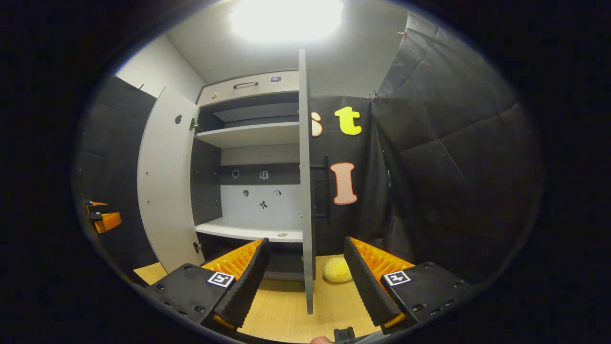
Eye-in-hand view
Need depth of the point at 338,273 from the camera. I need it in cm. Roughly 56.9 centimeters from the viewpoint.
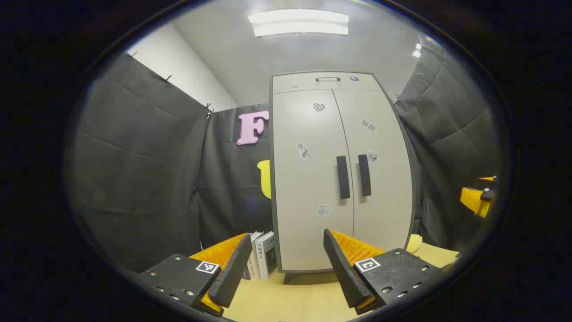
Need depth of the shoe cabinet located at 342,179 from the camera. I need it in cm. Roughly 41.0 centimeters from the viewpoint.
